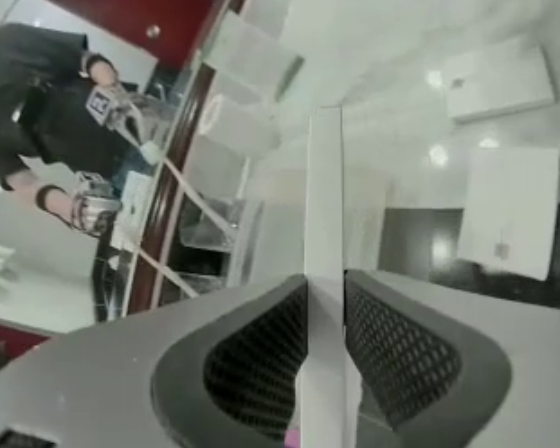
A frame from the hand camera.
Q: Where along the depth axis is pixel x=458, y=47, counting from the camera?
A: 18 cm
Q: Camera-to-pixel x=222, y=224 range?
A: 37 cm
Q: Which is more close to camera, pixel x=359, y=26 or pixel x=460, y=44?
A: pixel x=460, y=44
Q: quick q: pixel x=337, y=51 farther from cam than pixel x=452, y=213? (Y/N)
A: Y
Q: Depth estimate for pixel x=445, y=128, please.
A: 19 cm
